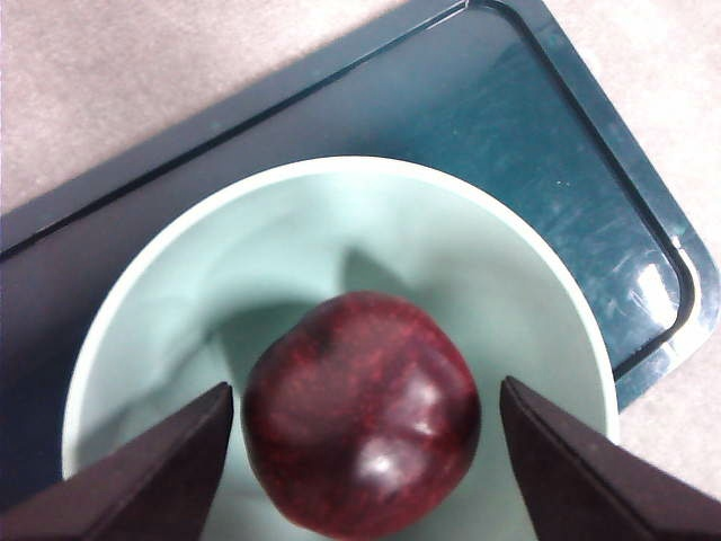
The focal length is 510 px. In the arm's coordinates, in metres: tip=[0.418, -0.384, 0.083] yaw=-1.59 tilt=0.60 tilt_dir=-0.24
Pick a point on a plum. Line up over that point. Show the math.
Plum: at (361, 413)
Where the gripper would land: (373, 394)
Gap right in the picture ~ -0.004 m
Gap up in the picture ~ -0.003 m
Picture right, in the arm's axes = (cos(yaw), sin(yaw)) = (cos(-1.59), sin(-1.59)) = (-0.019, -1.000)
Picture up, in the arm's axes = (-sin(yaw), cos(yaw)) = (1.000, -0.019)
Move = gap right * picture right + gap up * picture up = -0.004 * (-0.019, -1.000) + (-0.003) * (1.000, -0.019) = (-0.003, 0.004) m
Goal = tip + move = (0.418, -0.384) + (-0.003, 0.004) = (0.415, -0.380) m
Length of the move = sqrt((-0.003)**2 + 0.004**2) = 0.005 m
Lined up already (within 0.02 m)? 0.005 < 0.02, so yes
